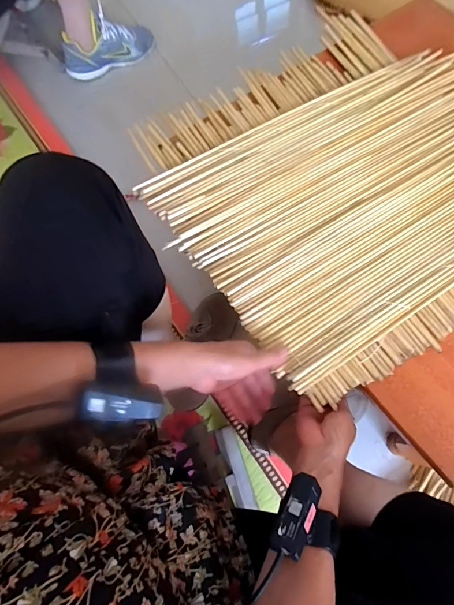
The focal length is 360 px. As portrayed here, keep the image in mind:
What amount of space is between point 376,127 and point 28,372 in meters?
0.633

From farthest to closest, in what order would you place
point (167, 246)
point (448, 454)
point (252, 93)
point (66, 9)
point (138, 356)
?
point (66, 9)
point (252, 93)
point (167, 246)
point (448, 454)
point (138, 356)

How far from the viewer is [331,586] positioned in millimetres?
311

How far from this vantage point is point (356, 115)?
2.030 feet

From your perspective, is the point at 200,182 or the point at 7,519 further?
the point at 200,182

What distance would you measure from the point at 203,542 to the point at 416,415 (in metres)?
0.316

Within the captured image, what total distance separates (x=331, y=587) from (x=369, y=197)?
0.517 meters

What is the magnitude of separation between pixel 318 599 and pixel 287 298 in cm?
34.2

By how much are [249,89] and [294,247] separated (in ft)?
1.149

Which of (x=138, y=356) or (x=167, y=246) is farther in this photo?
(x=167, y=246)

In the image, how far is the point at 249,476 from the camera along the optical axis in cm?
65.8

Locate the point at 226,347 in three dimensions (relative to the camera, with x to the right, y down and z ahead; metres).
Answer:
(0.004, 0.054, 0.428)

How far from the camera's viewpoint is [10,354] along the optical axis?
34.3 cm

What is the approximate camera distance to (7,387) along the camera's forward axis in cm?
32.9

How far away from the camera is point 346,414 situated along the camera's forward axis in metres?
0.454

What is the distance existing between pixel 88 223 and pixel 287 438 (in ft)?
1.429

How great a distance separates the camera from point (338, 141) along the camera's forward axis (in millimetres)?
606

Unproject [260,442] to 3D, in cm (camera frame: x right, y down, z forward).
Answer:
(6.3, 24.1, 60.6)

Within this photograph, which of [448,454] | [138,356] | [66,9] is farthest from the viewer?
[66,9]

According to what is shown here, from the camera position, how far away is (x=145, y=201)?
0.605 m

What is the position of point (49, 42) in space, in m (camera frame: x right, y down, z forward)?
(-0.473, -0.716, 1.096)

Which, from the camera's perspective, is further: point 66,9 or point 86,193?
point 66,9

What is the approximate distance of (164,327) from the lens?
525mm
